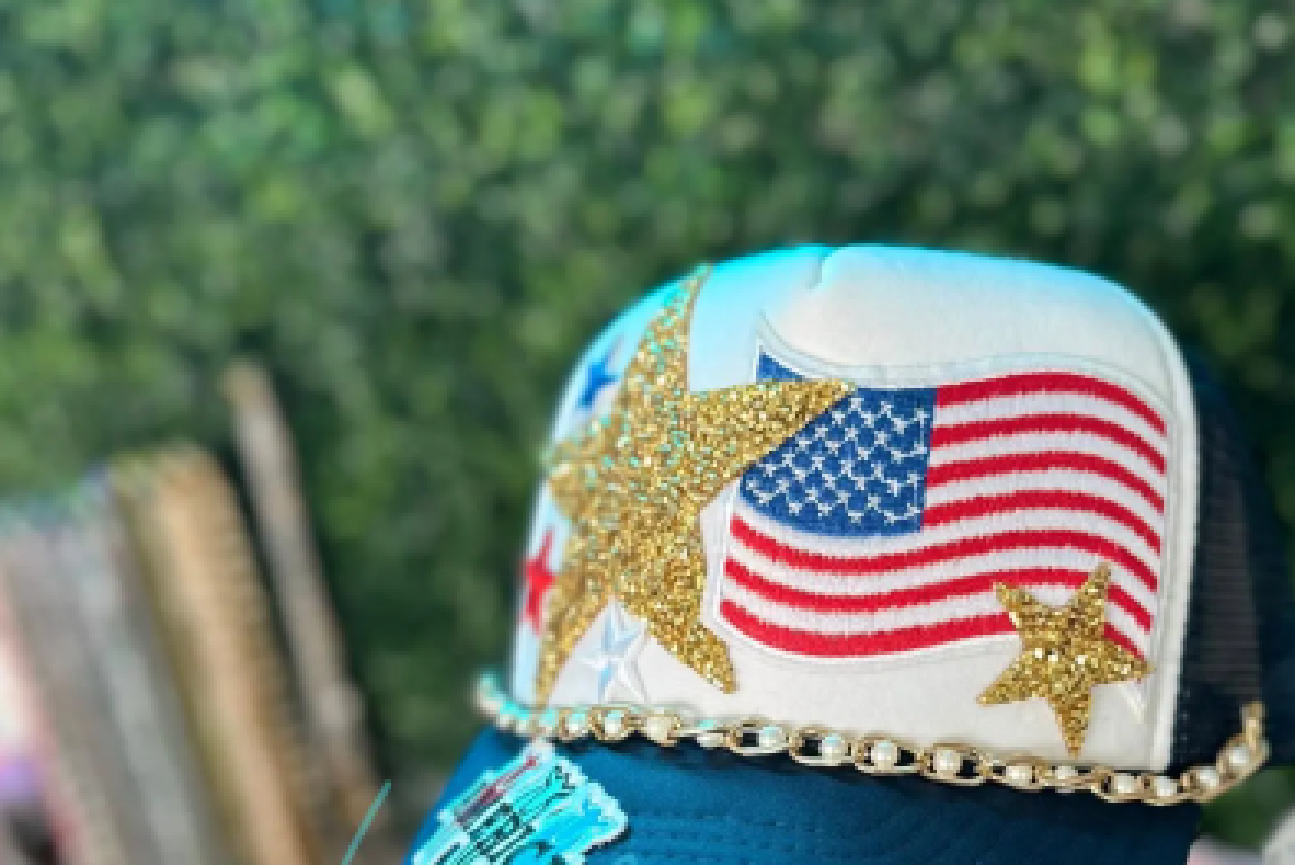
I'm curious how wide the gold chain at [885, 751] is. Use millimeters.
7
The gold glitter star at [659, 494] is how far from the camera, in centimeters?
41.9
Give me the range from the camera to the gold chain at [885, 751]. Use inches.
15.9
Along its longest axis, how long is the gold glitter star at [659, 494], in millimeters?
104
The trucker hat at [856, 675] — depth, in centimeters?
40.7
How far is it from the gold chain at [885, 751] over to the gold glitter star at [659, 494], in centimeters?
7.7
